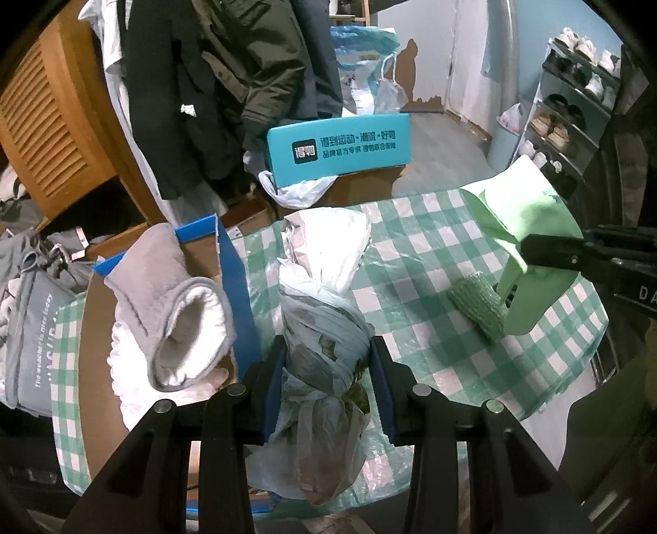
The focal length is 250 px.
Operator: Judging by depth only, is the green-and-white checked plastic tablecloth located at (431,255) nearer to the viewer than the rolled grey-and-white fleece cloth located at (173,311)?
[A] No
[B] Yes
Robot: [A]
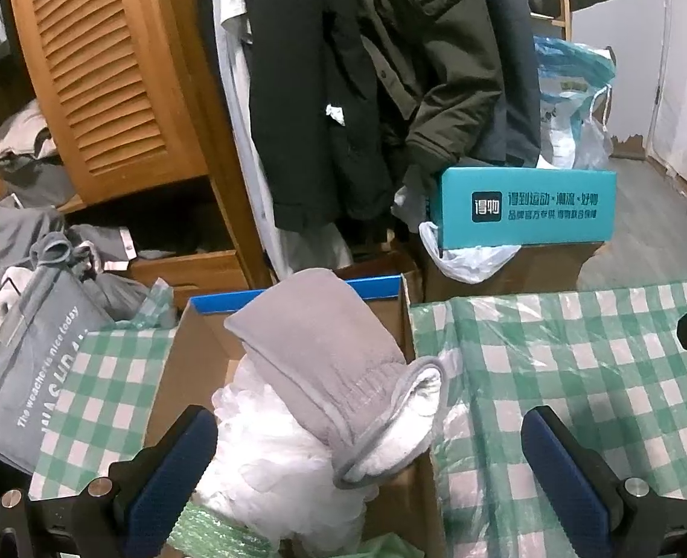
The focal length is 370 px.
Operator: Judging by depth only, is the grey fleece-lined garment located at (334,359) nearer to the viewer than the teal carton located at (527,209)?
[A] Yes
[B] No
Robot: [A]
